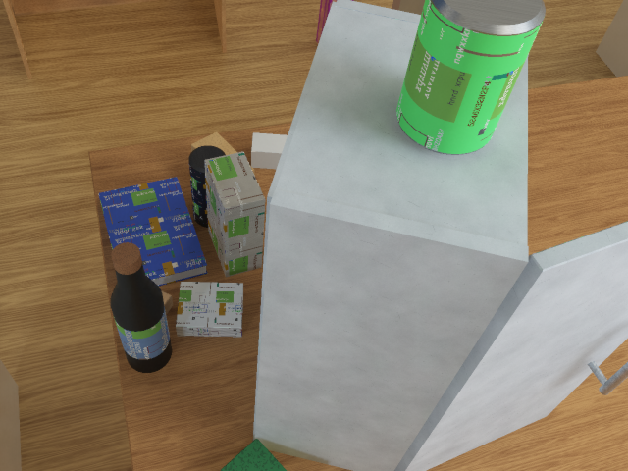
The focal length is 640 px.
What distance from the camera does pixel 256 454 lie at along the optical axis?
75.7 centimetres

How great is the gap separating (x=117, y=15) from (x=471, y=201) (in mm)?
2469

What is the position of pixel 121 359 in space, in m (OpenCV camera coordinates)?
(-0.257, 0.165, 0.855)

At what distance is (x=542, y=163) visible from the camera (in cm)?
115.6

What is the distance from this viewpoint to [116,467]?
5.042 ft

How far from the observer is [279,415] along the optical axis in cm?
70.5

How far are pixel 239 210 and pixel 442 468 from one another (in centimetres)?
41.6

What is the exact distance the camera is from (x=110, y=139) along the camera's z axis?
85.35 inches

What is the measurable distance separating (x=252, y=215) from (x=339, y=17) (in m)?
0.354

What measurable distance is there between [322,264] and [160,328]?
38.1 cm

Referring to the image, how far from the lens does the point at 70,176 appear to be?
2.057m

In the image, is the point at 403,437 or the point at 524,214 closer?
the point at 524,214

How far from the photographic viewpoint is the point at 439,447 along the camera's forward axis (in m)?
0.724

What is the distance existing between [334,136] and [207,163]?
0.427 metres

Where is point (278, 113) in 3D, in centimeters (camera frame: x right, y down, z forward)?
(-13.0, -44.2, 232.4)

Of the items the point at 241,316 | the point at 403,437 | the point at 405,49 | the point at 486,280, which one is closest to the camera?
the point at 486,280

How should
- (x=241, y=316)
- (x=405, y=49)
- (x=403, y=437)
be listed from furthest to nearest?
(x=241, y=316) > (x=403, y=437) > (x=405, y=49)

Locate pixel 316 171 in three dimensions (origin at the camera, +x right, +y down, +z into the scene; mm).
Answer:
(2, -44, 444)

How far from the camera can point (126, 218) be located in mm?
966

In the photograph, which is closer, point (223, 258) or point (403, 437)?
point (403, 437)

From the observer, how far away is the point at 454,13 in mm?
384

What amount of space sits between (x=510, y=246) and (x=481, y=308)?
6.5 cm

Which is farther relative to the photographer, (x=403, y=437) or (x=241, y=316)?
(x=241, y=316)
